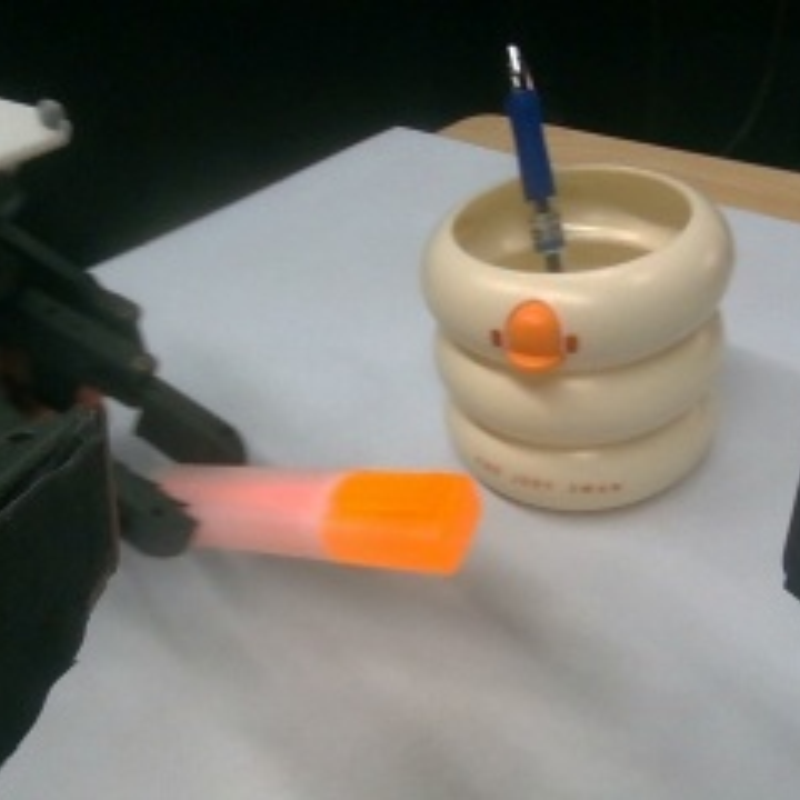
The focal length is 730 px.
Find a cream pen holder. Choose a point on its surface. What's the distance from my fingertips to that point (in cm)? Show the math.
Where the fingertips would meet: pixel (432, 441), depth ≈ 11.2 cm
Cream pen holder: pixel (581, 351), depth ≈ 21.5 cm
Forward = object depth - fingertip depth = 21.5 - 11.2 = 10.3 cm
Right of the fingertips ≈ 5.2 cm
Down from the fingertips ≈ -2.1 cm
Total distance = √(forward² + right² + down²) = √(10.3² + 5.2² + (-2.1)²) = 11.7 cm
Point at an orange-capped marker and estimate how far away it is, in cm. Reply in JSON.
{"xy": [388, 521], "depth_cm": 18.0}
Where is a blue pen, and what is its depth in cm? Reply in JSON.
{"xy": [521, 108], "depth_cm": 25.7}
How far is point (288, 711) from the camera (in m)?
0.23
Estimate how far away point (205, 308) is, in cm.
45.0
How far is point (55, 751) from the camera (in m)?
0.24
